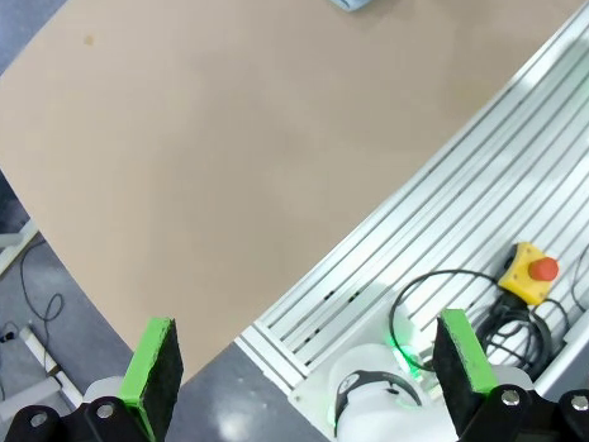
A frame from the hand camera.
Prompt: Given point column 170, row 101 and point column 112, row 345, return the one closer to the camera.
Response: point column 170, row 101

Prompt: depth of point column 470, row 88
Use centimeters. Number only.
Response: 59.0

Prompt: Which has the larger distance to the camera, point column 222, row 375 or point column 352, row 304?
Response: point column 222, row 375

